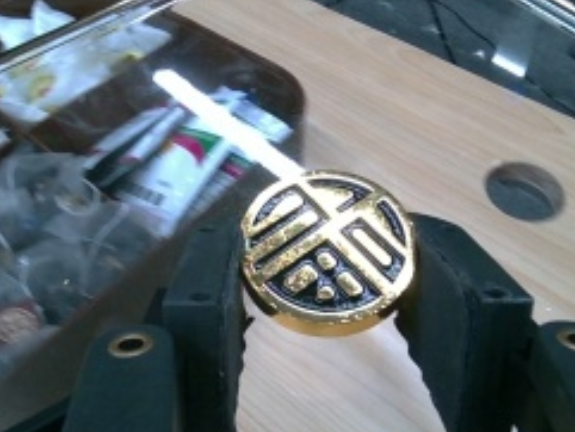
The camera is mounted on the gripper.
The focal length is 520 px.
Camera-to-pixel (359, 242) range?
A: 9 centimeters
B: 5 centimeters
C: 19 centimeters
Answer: A
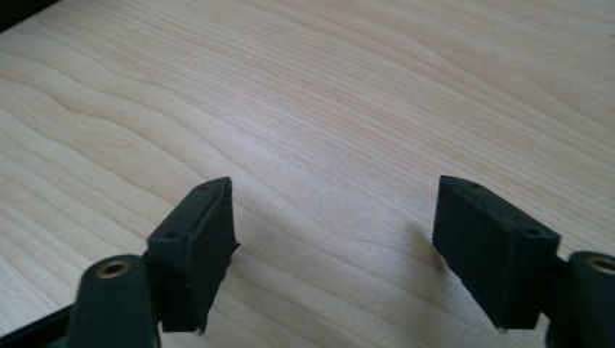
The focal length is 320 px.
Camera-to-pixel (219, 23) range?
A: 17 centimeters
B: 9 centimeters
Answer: A
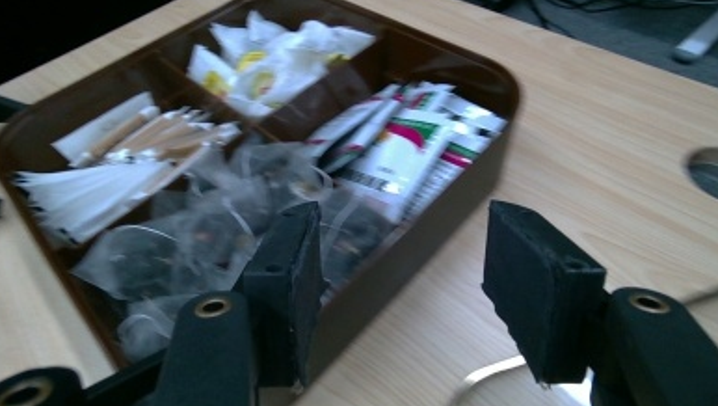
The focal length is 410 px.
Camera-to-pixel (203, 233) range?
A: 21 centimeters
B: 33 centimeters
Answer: A
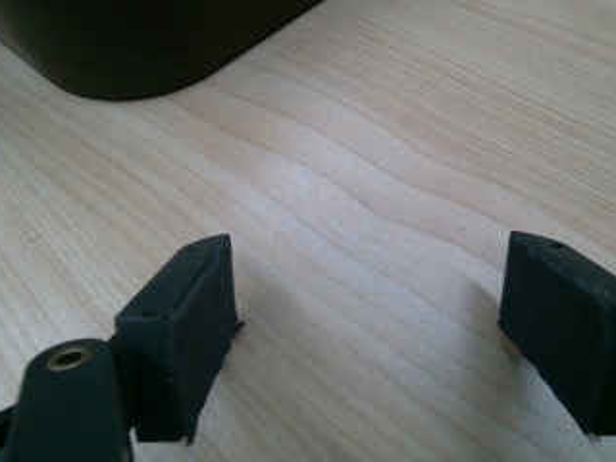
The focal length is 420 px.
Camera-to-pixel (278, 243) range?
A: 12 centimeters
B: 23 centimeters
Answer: A
